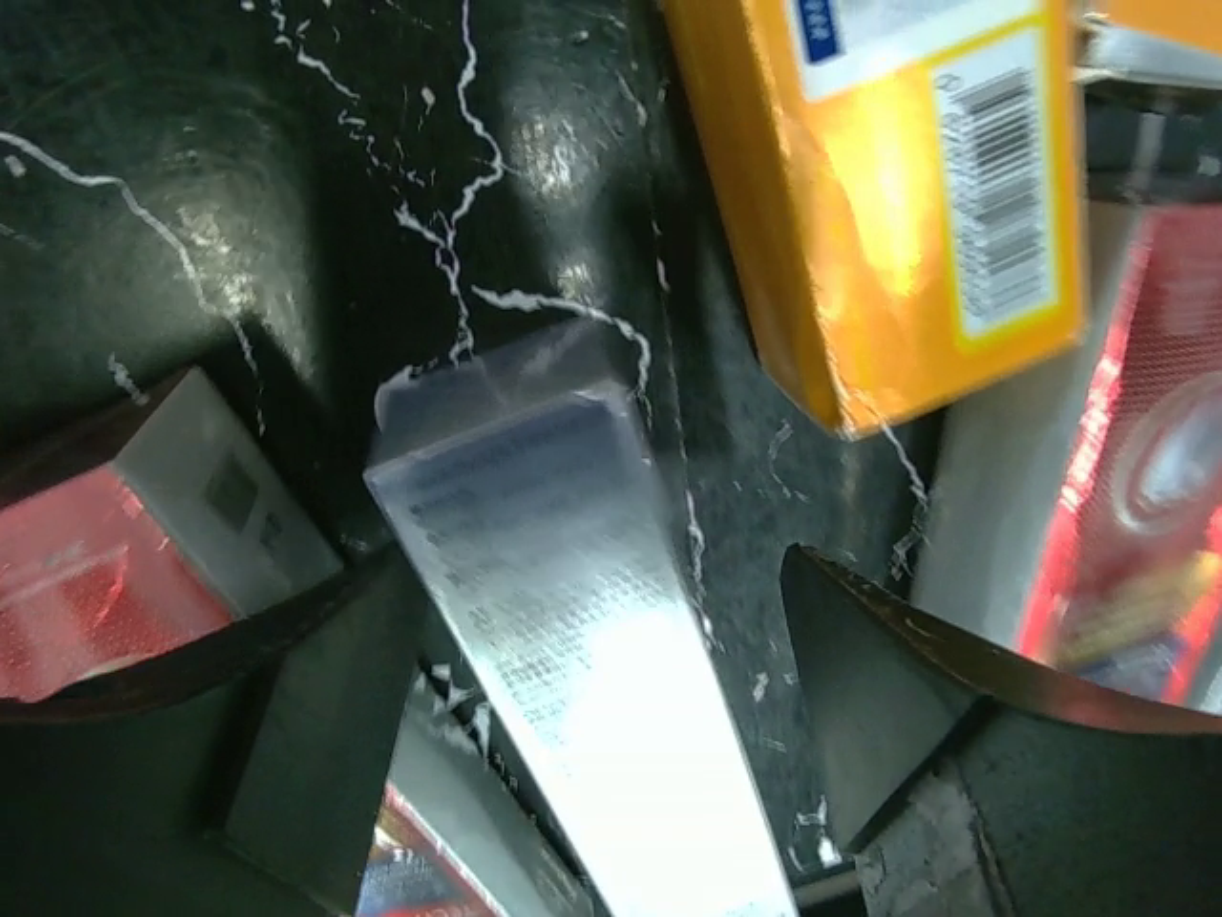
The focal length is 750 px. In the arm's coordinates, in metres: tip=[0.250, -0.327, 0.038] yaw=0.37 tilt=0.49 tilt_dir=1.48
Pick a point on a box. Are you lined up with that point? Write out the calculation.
Box: pixel (888, 144)
Spot straight below the gripper: (604, 562)
Offset right in the image ≈ 0.038 m
Offset up in the image ≈ 0.078 m
Image right, in the arm's axes = (cos(yaw), sin(yaw)) = (cos(0.37), sin(0.37)) = (0.932, 0.362)
Image up, in the arm's axes = (-sin(yaw), cos(yaw)) = (-0.362, 0.932)
Move = offset right × image right + offset up × image up = 0.038 × (0.932, 0.362) + 0.078 × (-0.362, 0.932) = (0.007, 0.086) m
New position = tip + move = (0.250, -0.327) + (0.007, 0.086) = (0.257, -0.241) m
Length of the move = √(0.007² + 0.086²) = 0.086 m
Lined up (within 0.02 m)? 0.086 ≥ 0.02, so no
